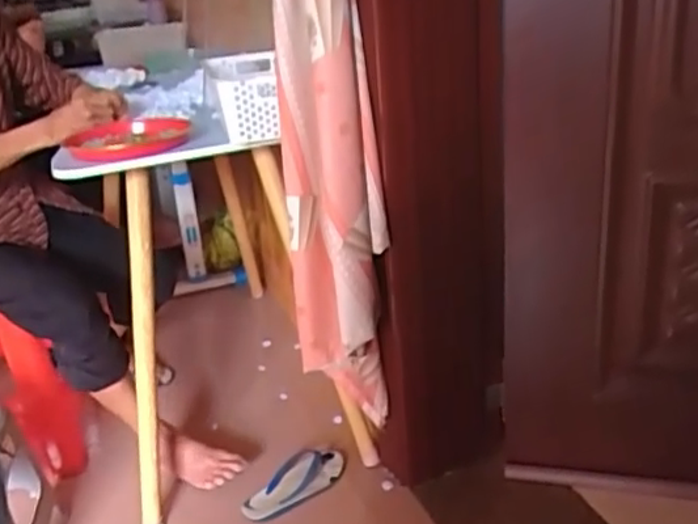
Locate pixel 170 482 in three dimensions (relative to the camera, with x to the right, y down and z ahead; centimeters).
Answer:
(-37.9, 46.9, 160.3)

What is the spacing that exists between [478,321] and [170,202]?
120.6 cm

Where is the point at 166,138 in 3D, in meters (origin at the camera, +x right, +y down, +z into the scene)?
(-0.308, -0.209, 1.275)

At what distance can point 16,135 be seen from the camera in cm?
137.7

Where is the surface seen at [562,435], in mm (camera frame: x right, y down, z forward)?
(426, 346, 1504)

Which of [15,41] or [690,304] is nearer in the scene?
[690,304]

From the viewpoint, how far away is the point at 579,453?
1.49 metres

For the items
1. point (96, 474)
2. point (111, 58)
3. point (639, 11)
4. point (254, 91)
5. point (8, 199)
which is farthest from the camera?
point (111, 58)

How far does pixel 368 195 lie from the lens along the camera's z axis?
121.7cm

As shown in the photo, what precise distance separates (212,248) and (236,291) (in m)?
0.20

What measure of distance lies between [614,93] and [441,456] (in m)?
0.87

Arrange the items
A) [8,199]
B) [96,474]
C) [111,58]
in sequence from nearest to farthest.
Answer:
1. [8,199]
2. [96,474]
3. [111,58]

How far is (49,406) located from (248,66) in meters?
0.91

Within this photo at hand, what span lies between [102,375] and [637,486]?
104.1 cm

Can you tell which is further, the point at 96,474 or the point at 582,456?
the point at 96,474

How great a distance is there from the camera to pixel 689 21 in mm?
1045

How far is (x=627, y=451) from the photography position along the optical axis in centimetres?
144.0

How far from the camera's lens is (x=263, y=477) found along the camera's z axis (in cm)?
156.3

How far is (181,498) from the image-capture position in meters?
1.56

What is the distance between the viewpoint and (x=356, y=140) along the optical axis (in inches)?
47.94

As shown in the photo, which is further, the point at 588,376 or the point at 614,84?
the point at 588,376

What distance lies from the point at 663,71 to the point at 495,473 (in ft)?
2.84

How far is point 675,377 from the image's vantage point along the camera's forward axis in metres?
1.35
